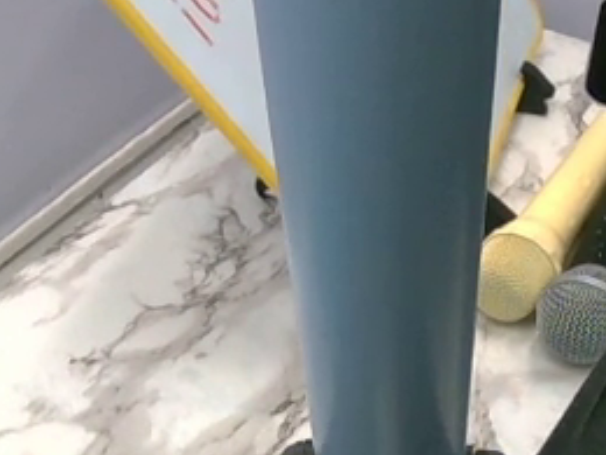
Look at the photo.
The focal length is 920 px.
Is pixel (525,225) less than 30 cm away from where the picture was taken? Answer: No
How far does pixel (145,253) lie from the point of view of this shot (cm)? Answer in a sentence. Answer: The depth is 58.5 cm.
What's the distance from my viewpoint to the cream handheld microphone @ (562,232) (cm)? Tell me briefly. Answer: About 51.2 cm.
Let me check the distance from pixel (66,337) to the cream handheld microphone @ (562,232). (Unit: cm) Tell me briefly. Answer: About 28.8 cm.
